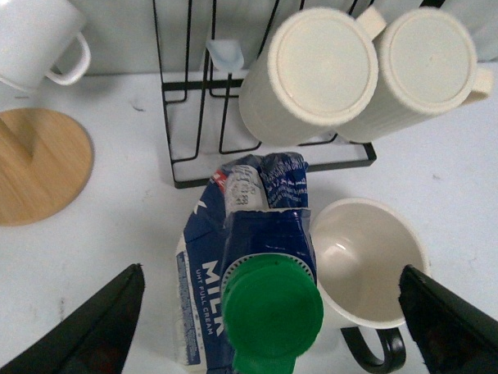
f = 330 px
(1) If I tell someone to run a cable straight from the camera to one object, which needs more cable, the round green screw cap located at (271,302) or the cup? Return JSON.
Solution: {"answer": "the cup"}
(2) Sweeping the round green screw cap located at (271,302) away from the cup means moving it which way in the image, left or right? Return JSON.
Solution: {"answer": "left"}
(3) If someone denied that the cup is farther from the camera than the round green screw cap located at (271,302), would they be wrong or right? Return JSON.
Solution: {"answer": "wrong"}
(4) If the round green screw cap located at (271,302) stays put and the cup is nudged sideways toward it, is the cup nudged right or left? Return JSON.
Solution: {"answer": "left"}
